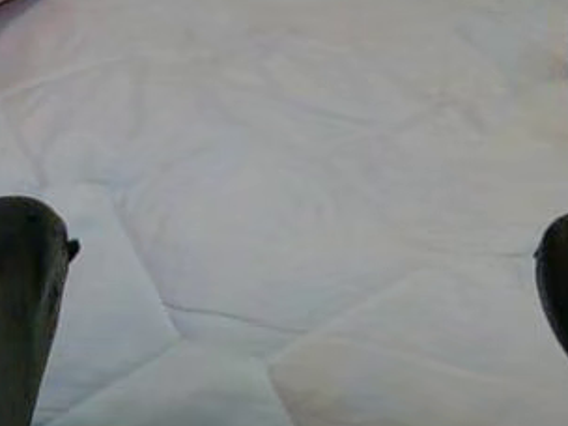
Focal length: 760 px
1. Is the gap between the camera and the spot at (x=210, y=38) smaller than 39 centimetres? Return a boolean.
false
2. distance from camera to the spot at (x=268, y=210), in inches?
~14.1 inches
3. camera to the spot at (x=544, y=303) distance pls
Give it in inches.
~4.2 inches
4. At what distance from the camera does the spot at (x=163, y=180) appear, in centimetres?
~37.3 centimetres
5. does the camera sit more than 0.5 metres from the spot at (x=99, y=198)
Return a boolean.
false
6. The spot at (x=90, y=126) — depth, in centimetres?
~40.8 centimetres
